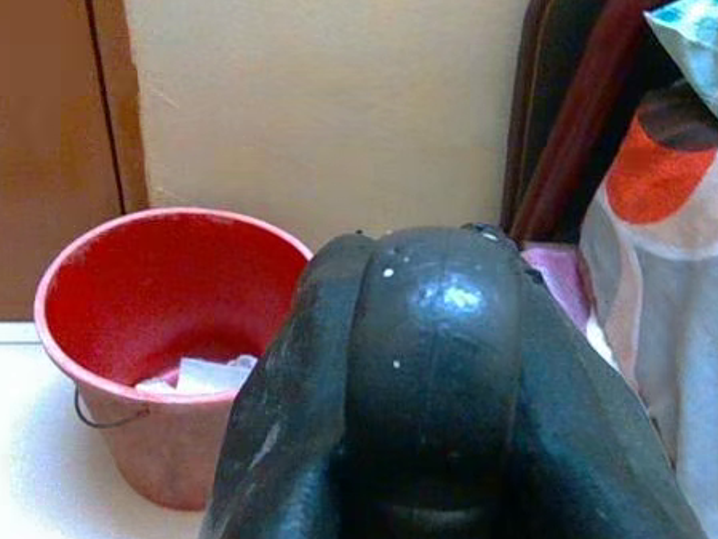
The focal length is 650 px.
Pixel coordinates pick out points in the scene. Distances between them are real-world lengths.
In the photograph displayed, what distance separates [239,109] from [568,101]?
1.196 ft

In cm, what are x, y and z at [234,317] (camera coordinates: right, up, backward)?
(-16.5, -6.3, -88.7)

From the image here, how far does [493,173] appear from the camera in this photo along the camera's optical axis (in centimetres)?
83.7

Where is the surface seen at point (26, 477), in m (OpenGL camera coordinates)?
(-0.406, -0.253, -0.834)

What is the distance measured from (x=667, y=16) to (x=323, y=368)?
57.4 centimetres

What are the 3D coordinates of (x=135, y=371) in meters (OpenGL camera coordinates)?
(-0.295, -0.134, -0.890)

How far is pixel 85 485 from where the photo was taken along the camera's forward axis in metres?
0.836

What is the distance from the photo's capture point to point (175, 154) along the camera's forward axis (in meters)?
0.788

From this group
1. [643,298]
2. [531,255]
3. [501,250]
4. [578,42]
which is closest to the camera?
[501,250]

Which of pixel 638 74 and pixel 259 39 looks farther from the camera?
pixel 259 39

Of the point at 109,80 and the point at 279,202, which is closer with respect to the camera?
the point at 109,80

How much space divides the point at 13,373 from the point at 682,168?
2.846ft

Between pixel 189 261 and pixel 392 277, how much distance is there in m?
0.799

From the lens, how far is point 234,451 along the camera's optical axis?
0.069m

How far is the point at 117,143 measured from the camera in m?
0.773

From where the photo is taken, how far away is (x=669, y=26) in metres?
0.523

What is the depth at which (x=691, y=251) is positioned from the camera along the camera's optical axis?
1.672ft

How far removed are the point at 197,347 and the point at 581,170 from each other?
0.562 meters

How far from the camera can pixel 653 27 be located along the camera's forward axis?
53.4 cm

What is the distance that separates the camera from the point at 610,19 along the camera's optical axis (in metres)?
0.573

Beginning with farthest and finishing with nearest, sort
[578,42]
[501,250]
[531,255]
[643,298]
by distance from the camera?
[531,255]
[578,42]
[643,298]
[501,250]

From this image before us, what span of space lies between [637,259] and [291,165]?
420 millimetres

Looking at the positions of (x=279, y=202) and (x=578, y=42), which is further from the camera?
(x=279, y=202)
